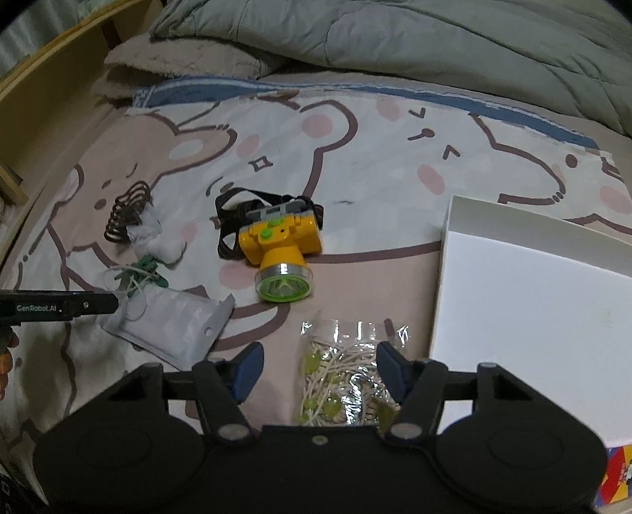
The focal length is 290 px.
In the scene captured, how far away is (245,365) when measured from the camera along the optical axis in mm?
108

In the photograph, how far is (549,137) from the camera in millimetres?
323

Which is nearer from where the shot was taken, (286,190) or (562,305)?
(562,305)

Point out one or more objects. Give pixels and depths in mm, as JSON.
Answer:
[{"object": "cartoon-bear bedsheet", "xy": [355, 131], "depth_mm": 352}, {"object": "grey-green quilt", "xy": [415, 35], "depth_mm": 411}]

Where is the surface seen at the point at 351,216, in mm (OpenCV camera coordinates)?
(29, -60, 302)

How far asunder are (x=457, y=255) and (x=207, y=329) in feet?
0.79

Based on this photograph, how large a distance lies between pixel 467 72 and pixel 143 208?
59.1 cm

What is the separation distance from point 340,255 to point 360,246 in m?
0.02

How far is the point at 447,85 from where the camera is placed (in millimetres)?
457

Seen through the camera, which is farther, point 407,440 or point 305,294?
point 305,294

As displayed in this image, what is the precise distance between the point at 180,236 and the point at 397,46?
511mm

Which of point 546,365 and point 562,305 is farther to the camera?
point 562,305

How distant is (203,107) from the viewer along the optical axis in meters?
0.45

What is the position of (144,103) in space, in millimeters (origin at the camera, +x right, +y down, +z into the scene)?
(-403, -384, 489)

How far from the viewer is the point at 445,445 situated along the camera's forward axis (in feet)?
0.16

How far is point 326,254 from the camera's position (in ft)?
0.93

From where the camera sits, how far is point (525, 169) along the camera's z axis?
309 millimetres

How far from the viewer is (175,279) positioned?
0.29m
